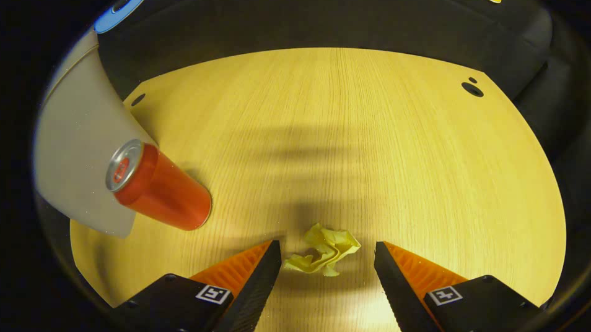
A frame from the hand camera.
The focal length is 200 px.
> Guess how far the point at (192, 73) is from the lens.
It's roughly 421 millimeters from the lens.
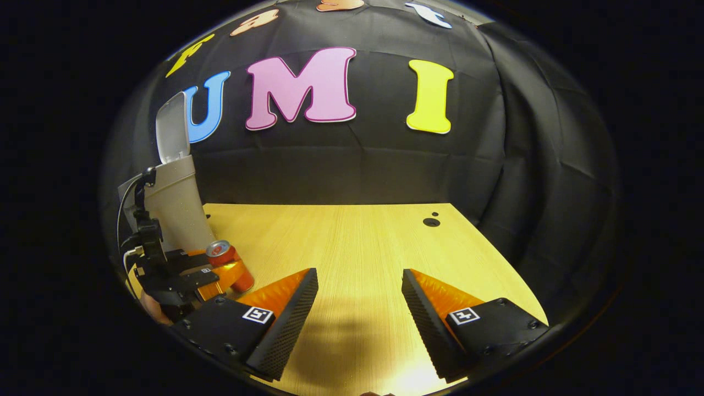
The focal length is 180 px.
> Guess how far the point at (351, 264) is from the lens.
It's roughly 390 millimeters from the lens.
